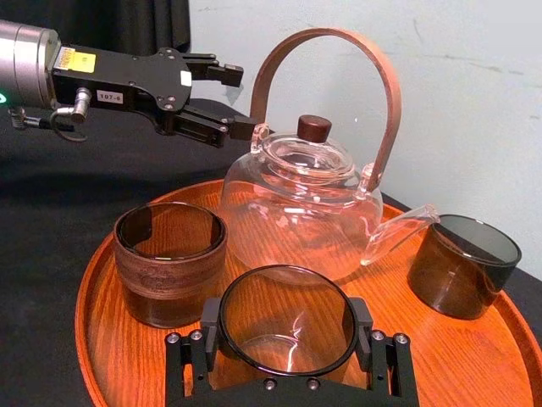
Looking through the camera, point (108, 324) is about 21.4 cm away.
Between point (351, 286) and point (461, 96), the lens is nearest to point (351, 286).
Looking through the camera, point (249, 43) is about 67.0 cm away.
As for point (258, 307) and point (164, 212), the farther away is point (164, 212).
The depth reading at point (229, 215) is 27.1 cm.
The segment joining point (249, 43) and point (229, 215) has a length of 52.4 cm.
